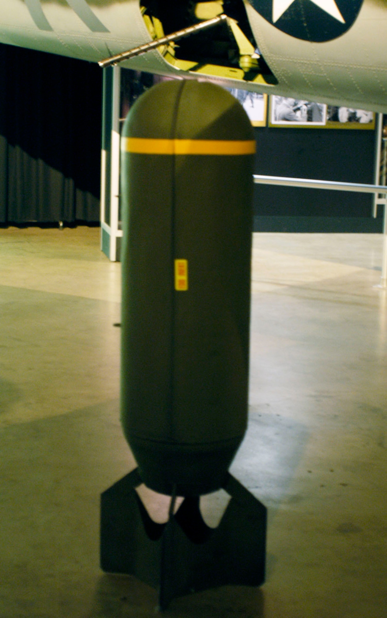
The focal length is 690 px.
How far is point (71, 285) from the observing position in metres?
5.49

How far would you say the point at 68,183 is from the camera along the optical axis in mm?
8969

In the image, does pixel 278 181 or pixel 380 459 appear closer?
pixel 380 459

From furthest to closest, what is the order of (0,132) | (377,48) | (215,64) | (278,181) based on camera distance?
(0,132) → (278,181) → (215,64) → (377,48)

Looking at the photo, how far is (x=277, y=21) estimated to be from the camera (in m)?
3.36

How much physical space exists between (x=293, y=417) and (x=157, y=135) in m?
1.75

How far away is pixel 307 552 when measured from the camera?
202cm

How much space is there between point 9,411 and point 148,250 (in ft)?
5.21

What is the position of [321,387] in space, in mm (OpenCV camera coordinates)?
(635, 391, 3422)

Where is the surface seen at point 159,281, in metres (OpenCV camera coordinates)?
(-0.08, -0.07, 1.68)

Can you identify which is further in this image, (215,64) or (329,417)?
(215,64)

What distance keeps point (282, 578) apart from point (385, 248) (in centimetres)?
412

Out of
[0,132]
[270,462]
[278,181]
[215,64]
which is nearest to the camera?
[270,462]

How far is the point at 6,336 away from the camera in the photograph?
4.11m

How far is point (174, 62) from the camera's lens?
4.59 m

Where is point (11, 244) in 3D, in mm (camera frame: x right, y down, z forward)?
(-1990, -700, 7523)

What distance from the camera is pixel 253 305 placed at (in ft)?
16.5

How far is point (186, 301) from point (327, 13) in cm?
212

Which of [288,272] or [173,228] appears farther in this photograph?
[288,272]

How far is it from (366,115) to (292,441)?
733 cm

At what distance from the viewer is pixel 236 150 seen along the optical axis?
1.65 metres

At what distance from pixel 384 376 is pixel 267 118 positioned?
20.0 ft

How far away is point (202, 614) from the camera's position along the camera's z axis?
174cm
